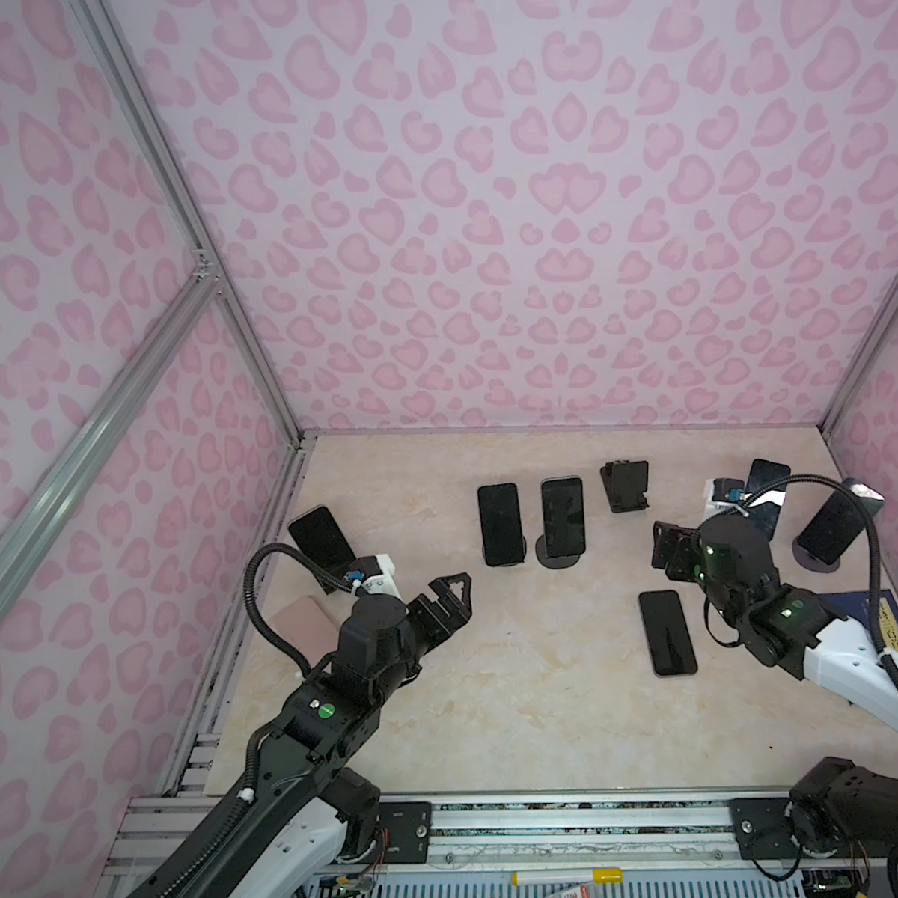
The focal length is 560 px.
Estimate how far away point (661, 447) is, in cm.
120.7
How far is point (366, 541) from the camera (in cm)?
105.3
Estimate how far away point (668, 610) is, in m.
0.95
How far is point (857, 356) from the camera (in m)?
1.12
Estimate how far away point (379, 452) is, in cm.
119.8
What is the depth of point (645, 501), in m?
1.08
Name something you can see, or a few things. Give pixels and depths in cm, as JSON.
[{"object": "black phone", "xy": [501, 525], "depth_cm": 96.8}, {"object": "black phone on folding stand", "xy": [662, 625], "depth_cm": 93.6}]
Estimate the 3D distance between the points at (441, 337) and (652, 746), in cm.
79.7
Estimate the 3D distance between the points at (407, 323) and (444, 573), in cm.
47.4
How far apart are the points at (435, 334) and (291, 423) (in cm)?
39.5
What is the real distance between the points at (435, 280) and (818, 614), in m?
0.80
